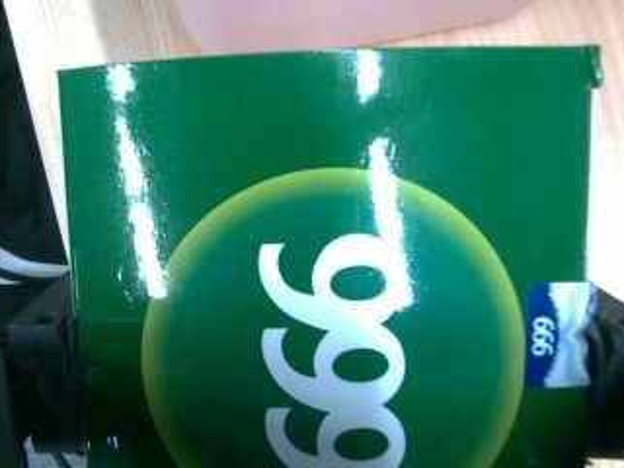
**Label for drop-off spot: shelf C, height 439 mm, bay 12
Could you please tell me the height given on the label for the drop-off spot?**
439 mm

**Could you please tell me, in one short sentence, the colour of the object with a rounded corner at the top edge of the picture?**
It is pale pink.

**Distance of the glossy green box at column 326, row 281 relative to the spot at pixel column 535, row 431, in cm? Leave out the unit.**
4.3

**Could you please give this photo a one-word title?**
Box

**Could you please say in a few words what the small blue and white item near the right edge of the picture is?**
A sticker with a number

